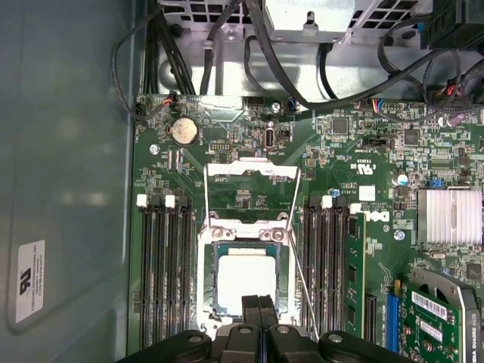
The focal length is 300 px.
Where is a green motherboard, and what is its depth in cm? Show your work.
Position in the image: (364, 166)
Opposite edges: (131, 224), (420, 226)
Size in pixels = sqrt((420 - 131)**2 + (226 - 224)**2) = 289 px
True size ~ 22.7 cm
Depth = focal length * true size / size in pixels = 300 * 22.7 / 289 = 23.6 cm
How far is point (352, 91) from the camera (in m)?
0.252
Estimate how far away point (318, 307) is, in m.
0.231
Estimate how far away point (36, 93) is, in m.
0.122
